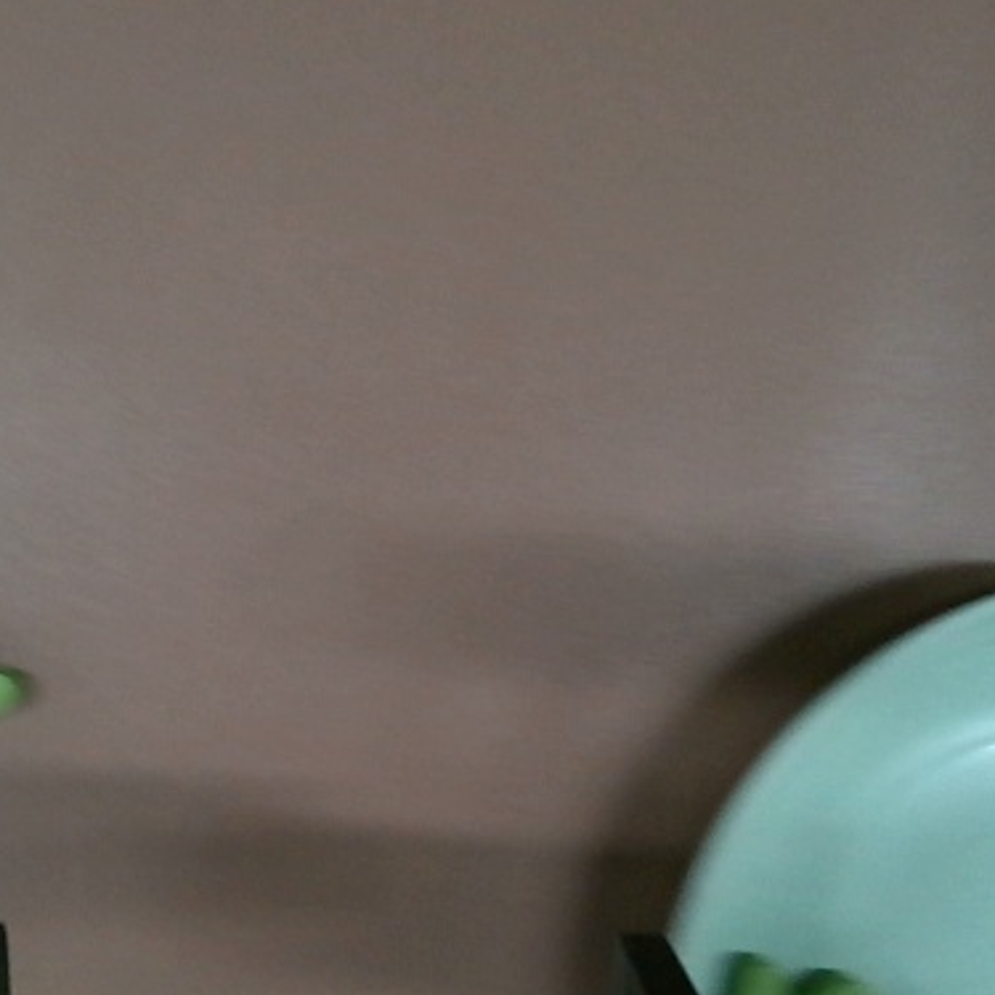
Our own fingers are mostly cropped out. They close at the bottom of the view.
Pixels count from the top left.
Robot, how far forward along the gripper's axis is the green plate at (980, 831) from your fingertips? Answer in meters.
0.070 meters in the pointing direction.
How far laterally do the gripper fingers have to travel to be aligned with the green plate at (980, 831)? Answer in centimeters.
Best guess: 14.8 centimeters to the right.
